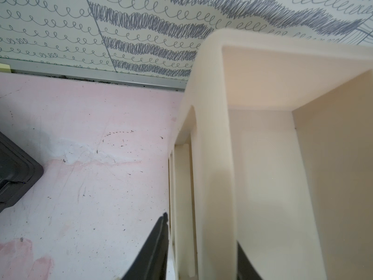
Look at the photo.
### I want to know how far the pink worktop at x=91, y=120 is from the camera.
32.3 centimetres.

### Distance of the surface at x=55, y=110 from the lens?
31.6 centimetres.

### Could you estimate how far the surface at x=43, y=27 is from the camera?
26.3 centimetres.

